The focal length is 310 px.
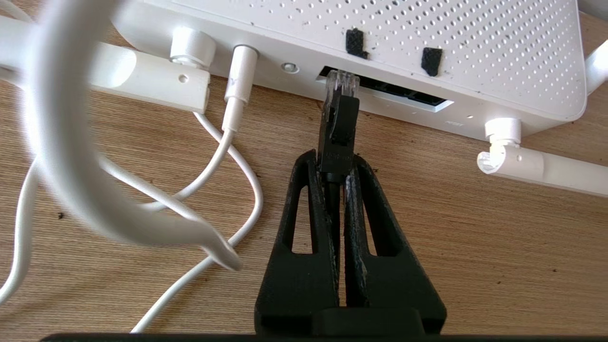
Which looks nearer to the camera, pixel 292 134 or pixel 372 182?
pixel 372 182

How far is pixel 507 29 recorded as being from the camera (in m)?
0.131

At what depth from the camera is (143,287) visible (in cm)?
10.7

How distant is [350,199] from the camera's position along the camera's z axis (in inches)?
3.92

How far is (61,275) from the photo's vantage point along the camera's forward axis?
10.1 centimetres

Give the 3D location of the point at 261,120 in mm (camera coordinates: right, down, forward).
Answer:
(-19, -23, 132)

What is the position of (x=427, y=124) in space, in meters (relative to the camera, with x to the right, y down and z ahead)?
(0.061, -0.025, 0.152)

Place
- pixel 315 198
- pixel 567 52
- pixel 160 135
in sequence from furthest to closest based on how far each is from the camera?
pixel 567 52
pixel 160 135
pixel 315 198

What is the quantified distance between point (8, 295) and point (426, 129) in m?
0.176

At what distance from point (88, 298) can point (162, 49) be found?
9.2cm

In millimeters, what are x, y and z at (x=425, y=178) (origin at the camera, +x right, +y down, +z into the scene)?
(59, 2, 150)

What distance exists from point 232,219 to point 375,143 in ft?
0.244

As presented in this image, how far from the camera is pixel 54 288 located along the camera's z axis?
0.100 meters

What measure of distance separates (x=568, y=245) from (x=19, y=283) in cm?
24.6

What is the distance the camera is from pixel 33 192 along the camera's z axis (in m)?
0.099

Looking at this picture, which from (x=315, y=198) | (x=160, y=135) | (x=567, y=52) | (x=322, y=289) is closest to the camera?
(x=322, y=289)

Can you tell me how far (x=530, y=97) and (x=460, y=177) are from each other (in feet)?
0.153

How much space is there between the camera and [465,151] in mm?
160

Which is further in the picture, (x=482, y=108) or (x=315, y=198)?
(x=482, y=108)

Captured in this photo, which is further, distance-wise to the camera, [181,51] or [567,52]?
[567,52]

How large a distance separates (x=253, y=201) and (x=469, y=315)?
11.3 centimetres

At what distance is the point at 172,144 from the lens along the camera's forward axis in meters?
0.120

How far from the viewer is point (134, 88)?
94 mm
